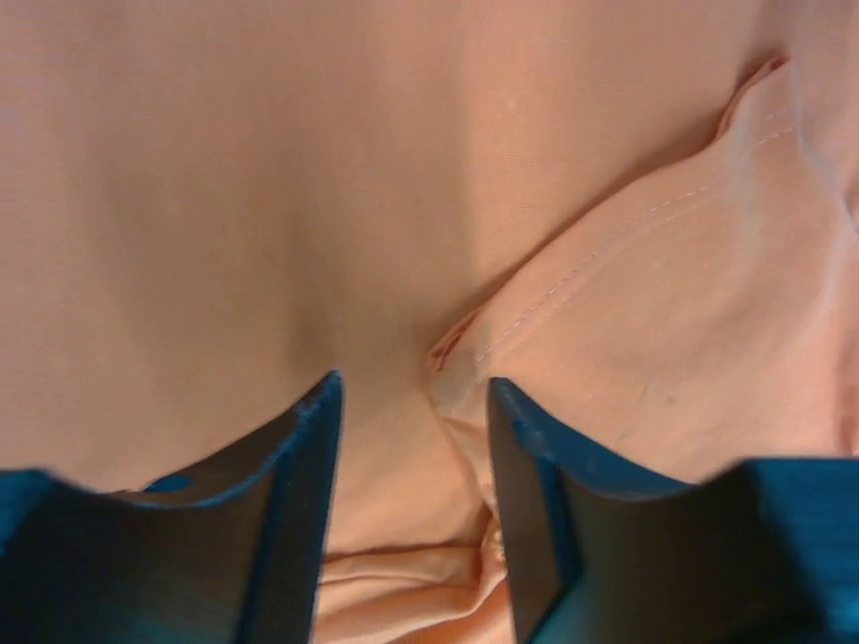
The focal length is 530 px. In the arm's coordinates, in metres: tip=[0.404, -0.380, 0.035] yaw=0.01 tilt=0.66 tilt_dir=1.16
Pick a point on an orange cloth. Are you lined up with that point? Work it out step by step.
Orange cloth: pixel (263, 193)
Spot straight below the gripper: (406, 373)
Gap right in the picture ≈ -0.036 m
Gap up in the picture ≈ 0.054 m
Picture right, in the arm's axes = (cos(yaw), sin(yaw)) = (cos(0.01), sin(0.01)) = (1.000, 0.010)
Picture up, in the arm's axes = (-sin(yaw), cos(yaw)) = (-0.010, 1.000)
Move = gap right × picture right + gap up × picture up = -0.036 × (1.000, 0.010) + 0.054 × (-0.010, 1.000) = (-0.037, 0.054) m
Target = tip + move = (0.404, -0.380) + (-0.037, 0.054) = (0.367, -0.326) m
Length of the move = √((-0.037)² + 0.054²) = 0.065 m
Lined up (within 0.02 m)? 0.065 ≥ 0.02, so no
